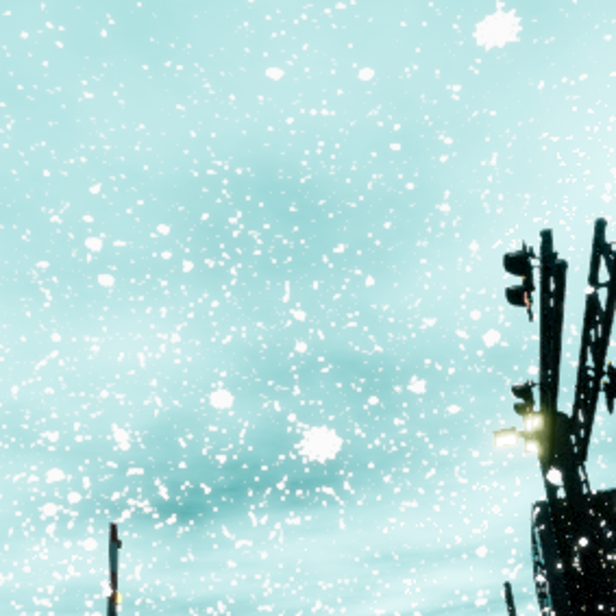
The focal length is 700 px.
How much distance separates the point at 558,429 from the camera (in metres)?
15.1

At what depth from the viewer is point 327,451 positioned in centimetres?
144

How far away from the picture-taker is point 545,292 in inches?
428

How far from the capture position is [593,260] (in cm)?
1023

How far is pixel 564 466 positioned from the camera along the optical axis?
1464cm

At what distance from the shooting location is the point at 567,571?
16101mm

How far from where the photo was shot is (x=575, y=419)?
15.1m

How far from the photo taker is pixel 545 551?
3903cm

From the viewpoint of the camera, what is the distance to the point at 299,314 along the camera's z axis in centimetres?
844
